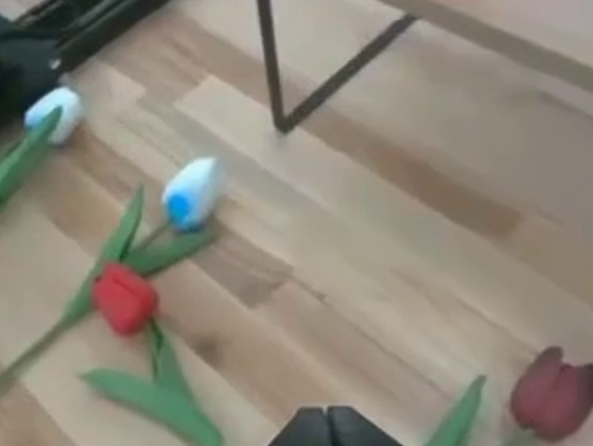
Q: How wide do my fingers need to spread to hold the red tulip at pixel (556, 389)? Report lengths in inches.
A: Looks like 1.4 inches.
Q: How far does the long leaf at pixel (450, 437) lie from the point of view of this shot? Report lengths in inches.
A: Its depth is about 13.6 inches.
